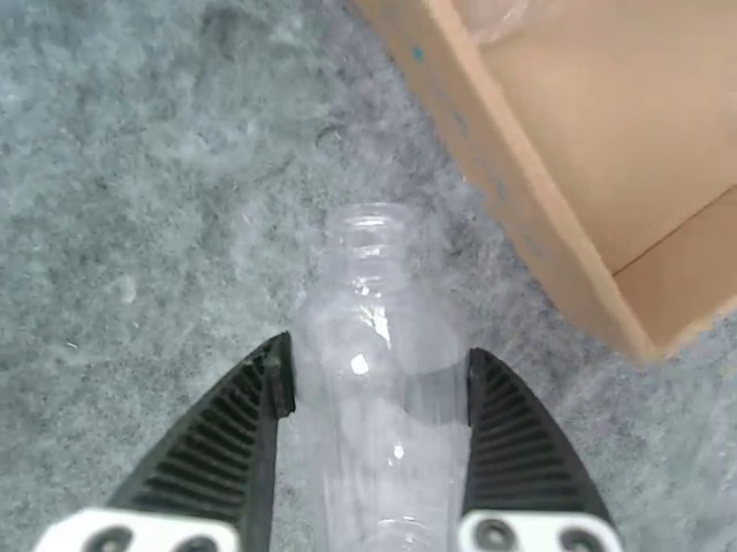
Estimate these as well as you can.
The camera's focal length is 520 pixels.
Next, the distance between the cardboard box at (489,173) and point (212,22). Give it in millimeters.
Approximately 102 mm.
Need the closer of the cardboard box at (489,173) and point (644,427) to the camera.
The cardboard box at (489,173) is nearer.
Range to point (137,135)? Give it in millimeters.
It's about 171 mm away.
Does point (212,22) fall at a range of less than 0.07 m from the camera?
no
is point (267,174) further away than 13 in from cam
no
